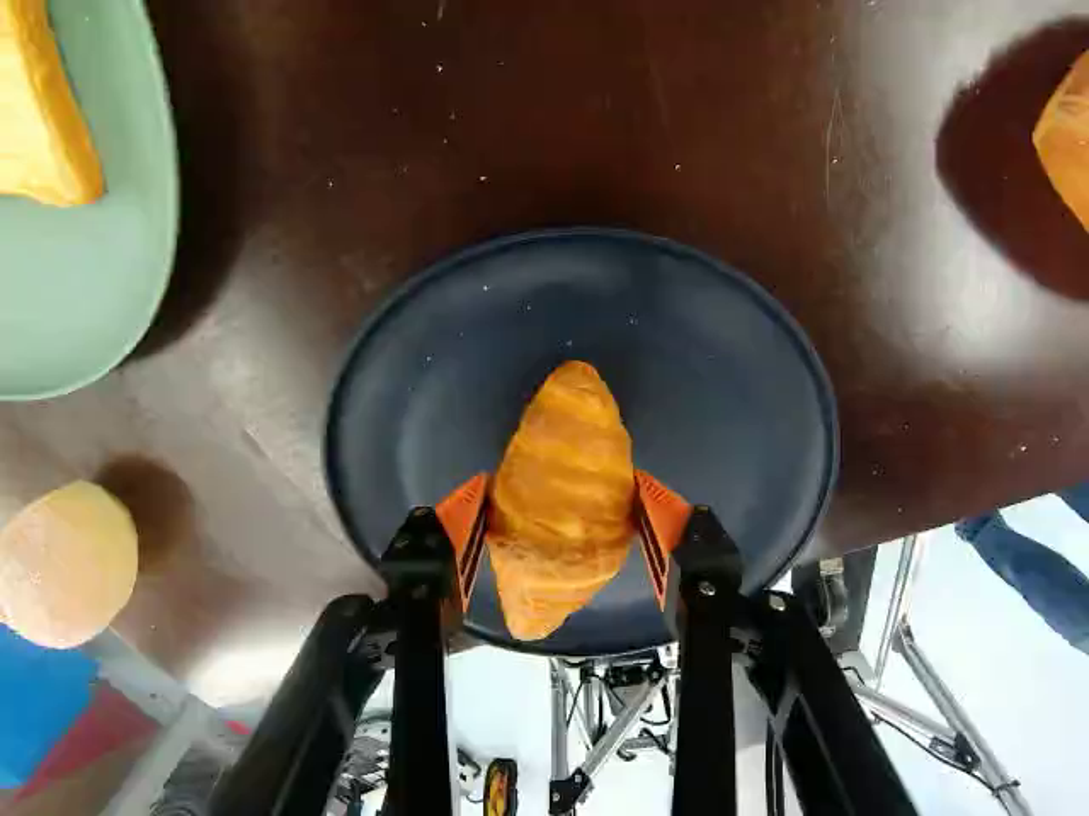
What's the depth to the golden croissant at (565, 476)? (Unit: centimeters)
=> 16.1 cm
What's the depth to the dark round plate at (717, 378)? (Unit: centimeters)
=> 18.2 cm
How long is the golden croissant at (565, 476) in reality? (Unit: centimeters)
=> 12.0 cm
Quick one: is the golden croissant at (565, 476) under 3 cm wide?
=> nope
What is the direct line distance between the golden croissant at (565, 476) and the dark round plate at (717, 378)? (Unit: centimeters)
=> 8.2 cm
